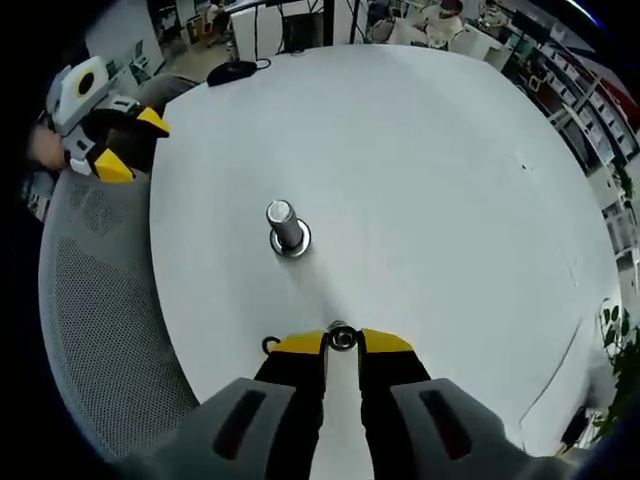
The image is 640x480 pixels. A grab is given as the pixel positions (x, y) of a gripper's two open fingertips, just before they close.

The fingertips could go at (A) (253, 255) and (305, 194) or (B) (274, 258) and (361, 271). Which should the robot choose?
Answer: A

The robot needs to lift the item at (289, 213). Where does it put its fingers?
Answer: [[264, 241], [310, 218]]

